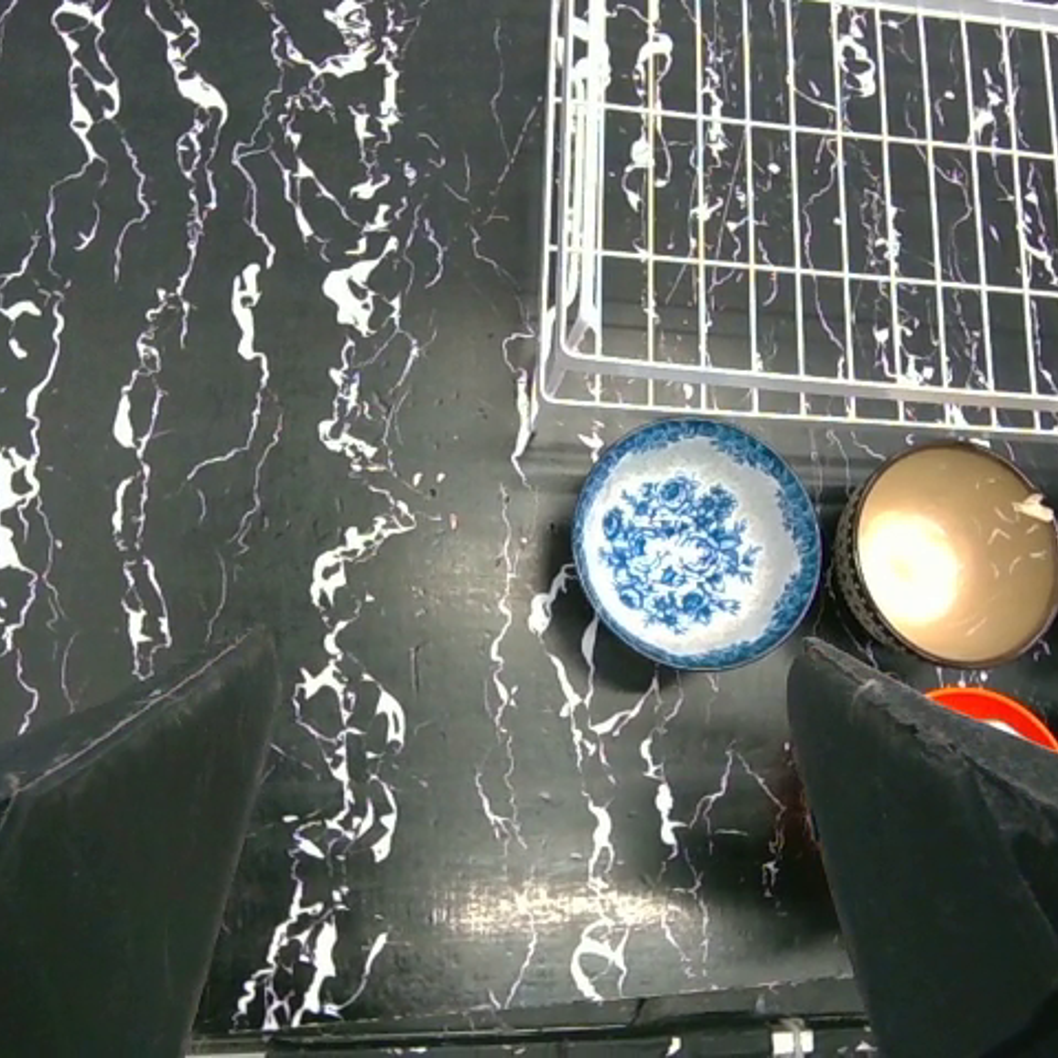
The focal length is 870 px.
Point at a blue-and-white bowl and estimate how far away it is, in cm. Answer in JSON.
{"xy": [695, 534], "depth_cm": 44.4}
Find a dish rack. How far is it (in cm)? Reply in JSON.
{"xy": [931, 214], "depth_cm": 51.5}
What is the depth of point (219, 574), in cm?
41.5
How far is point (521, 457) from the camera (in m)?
0.45
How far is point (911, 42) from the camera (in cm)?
53.8
